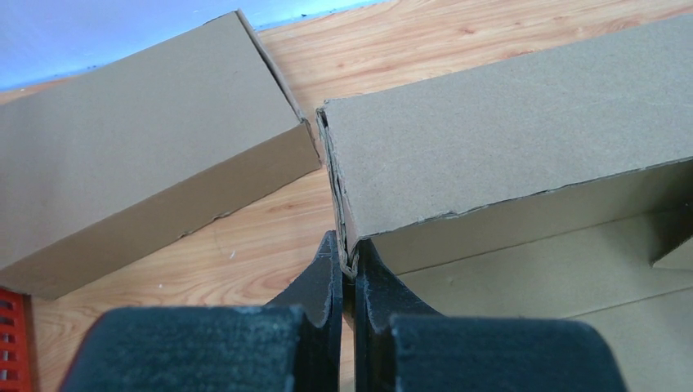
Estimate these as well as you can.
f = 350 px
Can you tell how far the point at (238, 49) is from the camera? Estimated at 33.3 cm.
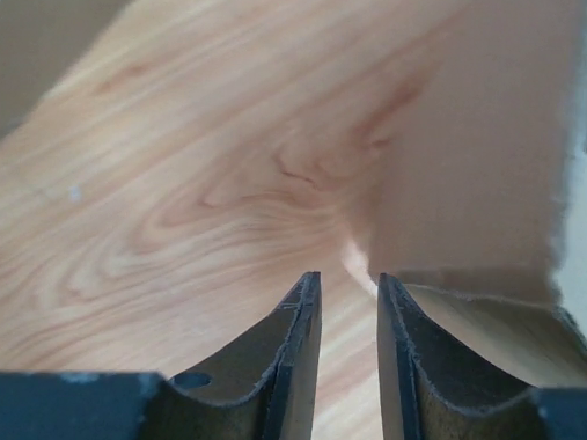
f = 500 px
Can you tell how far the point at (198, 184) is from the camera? Estimated at 24.2 cm.
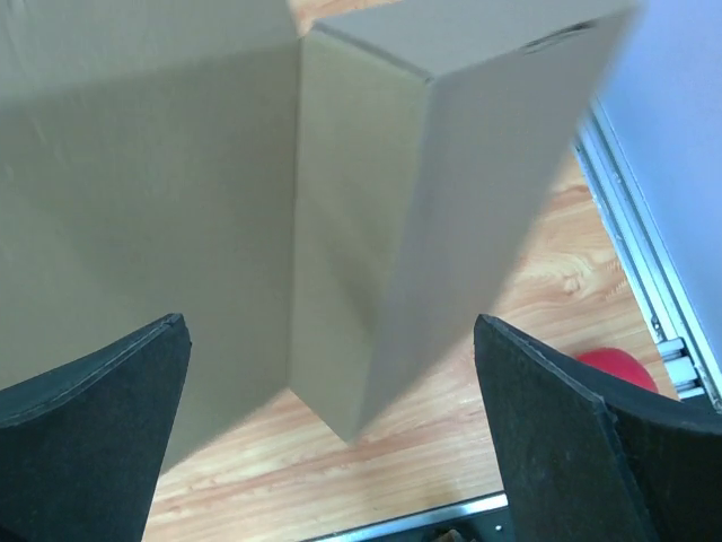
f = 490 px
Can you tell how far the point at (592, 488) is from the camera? Estimated at 8.3 cm.
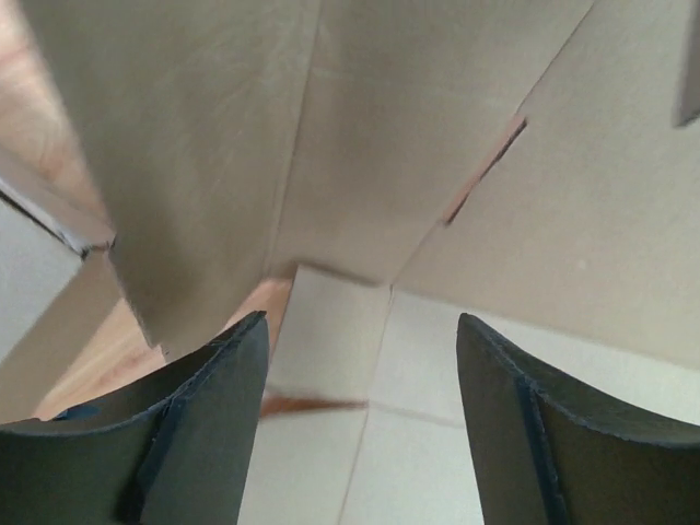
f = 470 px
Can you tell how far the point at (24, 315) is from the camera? Estimated at 16.0 cm.
